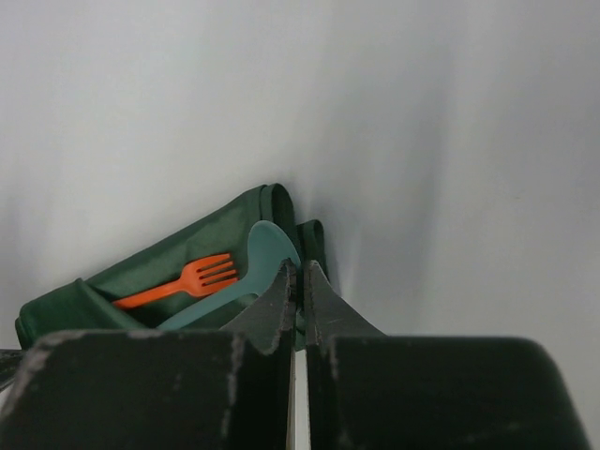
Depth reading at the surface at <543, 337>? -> Estimated at 164 mm.
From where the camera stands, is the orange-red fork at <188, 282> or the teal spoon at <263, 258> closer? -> The teal spoon is closer to the camera.
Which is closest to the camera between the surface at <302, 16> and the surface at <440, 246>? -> The nearer one is the surface at <440, 246>.
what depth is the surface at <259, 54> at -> Roughly 252 mm from the viewpoint.
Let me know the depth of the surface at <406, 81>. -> 205 mm.
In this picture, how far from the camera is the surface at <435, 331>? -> About 183 mm.
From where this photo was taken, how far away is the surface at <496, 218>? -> Looks like 177 mm.
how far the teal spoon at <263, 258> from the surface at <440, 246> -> Around 90 mm.
